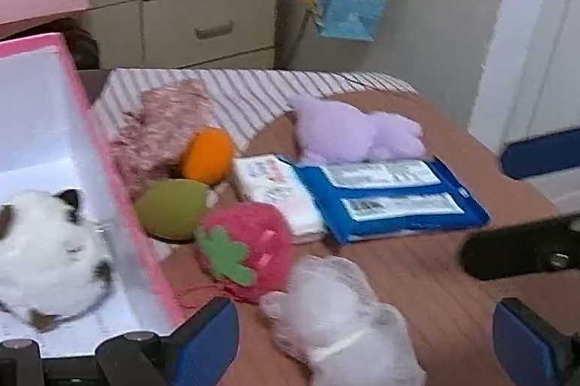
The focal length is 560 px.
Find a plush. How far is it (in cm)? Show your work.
Position in the image: (335, 132)
Edge pixels: (294, 131), (418, 124)
Span in the image = sqrt((418 - 294)**2 + (131 - 124)**2) = 124 px
Physical span ~ 10.3 cm
Distance from the camera = focal length * physical span / span in the image = 560 * 10.3 / 124 = 46.5 cm
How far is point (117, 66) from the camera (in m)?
1.112
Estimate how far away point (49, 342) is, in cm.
27.0
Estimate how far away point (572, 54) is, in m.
0.907
